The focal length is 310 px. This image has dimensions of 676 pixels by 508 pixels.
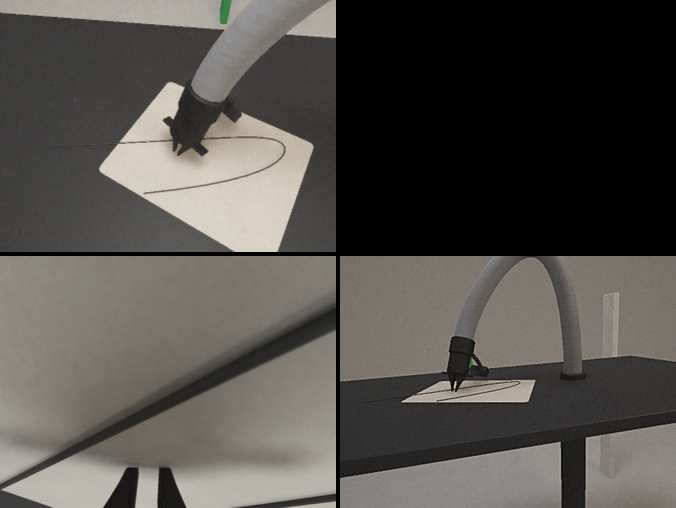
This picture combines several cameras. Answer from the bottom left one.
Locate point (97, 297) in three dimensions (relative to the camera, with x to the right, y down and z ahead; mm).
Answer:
(-11, -13, 47)

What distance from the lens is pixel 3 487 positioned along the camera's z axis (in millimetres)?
166

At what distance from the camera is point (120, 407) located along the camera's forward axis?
79 mm

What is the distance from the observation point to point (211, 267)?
4.1cm

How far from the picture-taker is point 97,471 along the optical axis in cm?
13.3

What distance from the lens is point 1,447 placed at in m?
0.116

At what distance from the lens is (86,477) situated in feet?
0.477

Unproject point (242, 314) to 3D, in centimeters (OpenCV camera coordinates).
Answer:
(1.2, -1.0, 4.8)

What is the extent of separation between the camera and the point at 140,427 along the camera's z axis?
89 millimetres

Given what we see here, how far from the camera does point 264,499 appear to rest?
0.152 meters

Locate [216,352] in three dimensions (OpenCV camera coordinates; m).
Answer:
(0.009, -0.005, 0.056)

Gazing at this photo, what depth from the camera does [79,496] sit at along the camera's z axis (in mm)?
187

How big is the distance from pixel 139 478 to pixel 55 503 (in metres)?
0.111

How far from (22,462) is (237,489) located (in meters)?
0.095
